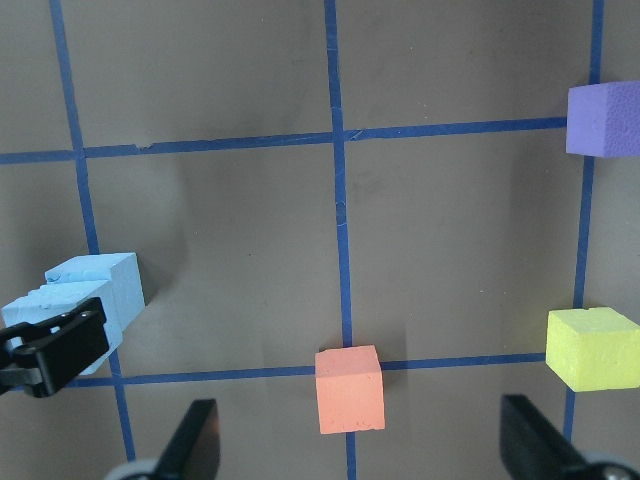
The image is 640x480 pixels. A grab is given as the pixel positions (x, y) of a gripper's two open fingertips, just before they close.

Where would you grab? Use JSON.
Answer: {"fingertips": [[307, 389], [390, 383]]}

